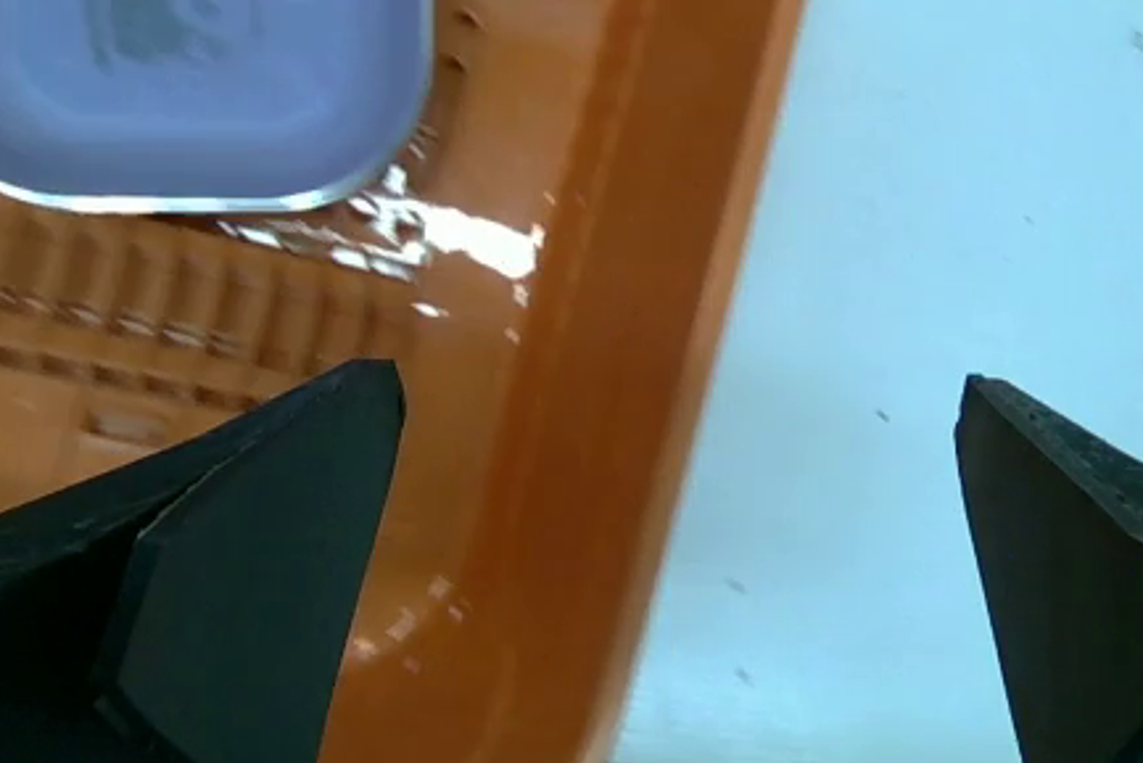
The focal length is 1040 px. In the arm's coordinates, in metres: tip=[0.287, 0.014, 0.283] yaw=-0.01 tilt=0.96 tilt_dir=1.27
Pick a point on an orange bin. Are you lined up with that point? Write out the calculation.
Orange bin: pixel (661, 159)
Going straight down, the gripper lands at: (440, 331)
Offset right in the picture: about 0.054 m
Offset up in the picture: about 0.056 m
Picture right, in the arm's axes = (cos(yaw), sin(yaw)) = (cos(-0.01), sin(-0.01)) = (1.000, -0.010)
Picture up, in the arm's axes = (-sin(yaw), cos(yaw)) = (0.010, 1.000)
Move = offset right * picture right + offset up * picture up = 0.054 * (1.000, -0.010) + 0.056 * (0.010, 1.000) = (0.055, 0.055) m
New position = tip + move = (0.287, 0.014) + (0.055, 0.055) = (0.342, 0.069) m
Length of the move = sqrt(0.055^2 + 0.055^2) = 0.078 m
Lined up (within 0.02 m)? 0.078 >= 0.02, so no
